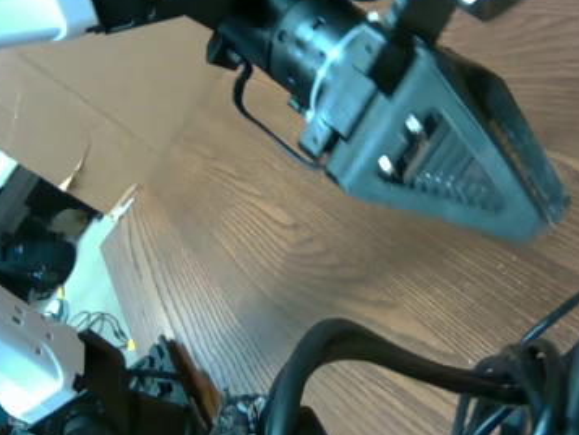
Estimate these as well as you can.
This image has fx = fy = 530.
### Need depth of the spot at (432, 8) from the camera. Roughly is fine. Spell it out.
twenty-two centimetres

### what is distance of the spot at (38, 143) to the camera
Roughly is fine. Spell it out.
eighty-seven centimetres

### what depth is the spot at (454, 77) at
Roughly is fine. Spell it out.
twenty-one centimetres

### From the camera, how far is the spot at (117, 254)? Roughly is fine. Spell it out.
eighty-nine centimetres

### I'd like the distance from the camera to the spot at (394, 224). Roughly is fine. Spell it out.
forty-seven centimetres

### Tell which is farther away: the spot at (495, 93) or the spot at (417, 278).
the spot at (417, 278)

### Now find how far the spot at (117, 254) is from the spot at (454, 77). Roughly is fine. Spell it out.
seventy-eight centimetres

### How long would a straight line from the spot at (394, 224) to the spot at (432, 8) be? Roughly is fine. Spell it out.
twenty-seven centimetres

